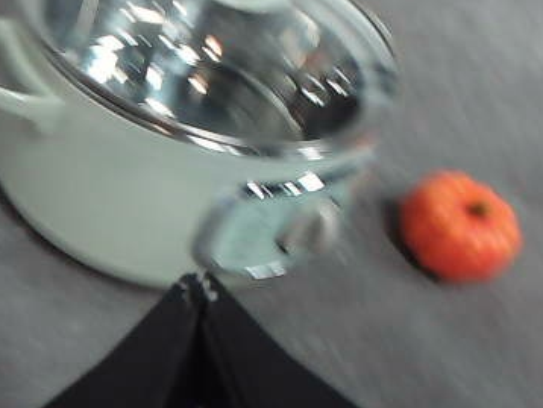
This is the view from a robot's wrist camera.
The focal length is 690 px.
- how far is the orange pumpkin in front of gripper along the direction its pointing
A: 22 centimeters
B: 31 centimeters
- B
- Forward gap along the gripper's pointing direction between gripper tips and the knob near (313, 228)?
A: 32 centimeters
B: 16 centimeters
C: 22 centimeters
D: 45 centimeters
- C
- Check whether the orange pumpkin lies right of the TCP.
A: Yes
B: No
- A
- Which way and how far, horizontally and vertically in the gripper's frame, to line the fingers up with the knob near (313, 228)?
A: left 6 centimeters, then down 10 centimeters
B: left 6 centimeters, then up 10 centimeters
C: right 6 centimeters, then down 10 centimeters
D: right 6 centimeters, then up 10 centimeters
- C
